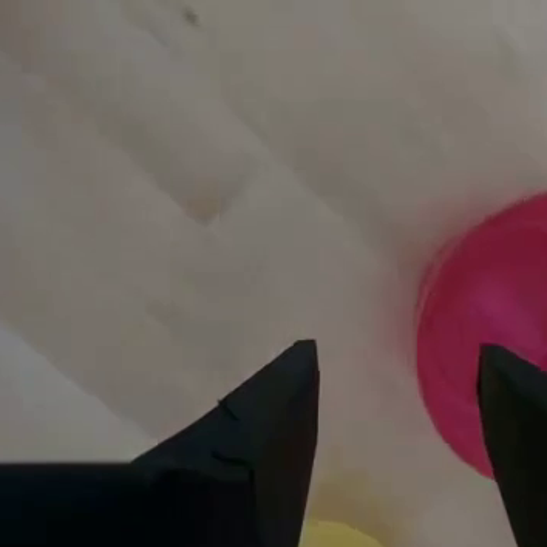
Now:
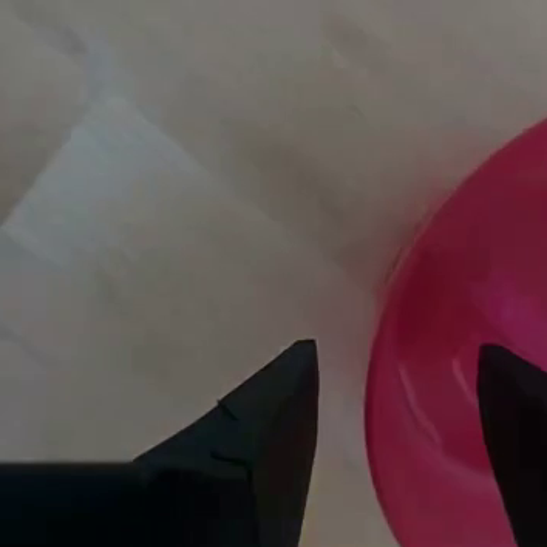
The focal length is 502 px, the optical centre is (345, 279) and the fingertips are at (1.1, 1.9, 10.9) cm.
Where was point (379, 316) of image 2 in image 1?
[419, 308]
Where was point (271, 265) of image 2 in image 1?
[351, 258]
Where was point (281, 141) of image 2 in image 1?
[362, 183]
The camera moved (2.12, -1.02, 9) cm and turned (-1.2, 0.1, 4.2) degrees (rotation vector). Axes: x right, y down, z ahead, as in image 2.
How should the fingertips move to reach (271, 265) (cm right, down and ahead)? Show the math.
Match in image 1: (351, 258)
Lens distortion: small
With the camera's turn undone = (351, 258) rotated by (1.2, -0.1, -4.2) degrees = (348, 247)
Parallax in x = 348 − 271 = 77 px
Pixels from centre = 348 − 345 = 3 px
Depth = (focal length × move right − pixels from centre × move ahead) / parallax = (502 × 2.12 − 3 × 9) / 77 = (1064.24 − 27) / 77 = 1037.24 / 77 = 13.5 cm
Right of the camera = (x − centre x) × depth / focal length = (271 − 345) × 13.5 / 502 = -2.0 cm
Down from the camera = (y − centre y) × depth / focal length = (265 − 279) × 13.5 / 502 = -0.4 cm
From the fingertips = (right, down, depth) − fingertips = (-2.0, -0.4, 13.5) − (1.1, 1.9, 10.9) = (-3.1, -2.3, 2.6) cm
Between the fingers? no
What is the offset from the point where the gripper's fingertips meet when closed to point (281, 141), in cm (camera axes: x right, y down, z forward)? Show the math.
Match in image 1: (362, 183)
Lens distortion: small
With the camera's turn undone = (362, 183) rotated by (1.2, -0.1, -4.2) degrees = (354, 171)
Parallax in x = 354 − 281 = 73 px
Pixels from centre = 354 − 345 = 9 px
Depth = (focal length × move right − pixels from centre × move ahead) / parallax = (502 × 2.12 − 9 × 9) / 73 = (1064.24 − 81) / 73 = 983.24 / 73 = 13.5 cm
Right of the camera = (x − centre x) × depth / focal length = (281 − 345) × 13.5 / 502 = -1.7 cm
Down from the camera = (y − centre y) × depth / focal length = (141 − 279) × 13.5 / 502 = -3.7 cm
From the fingertips = (right, down, depth) − fingertips = (-1.7, -3.7, 13.5) − (1.1, 1.9, 10.9) = (-2.8, -5.6, 2.6) cm
Between the fingers? no
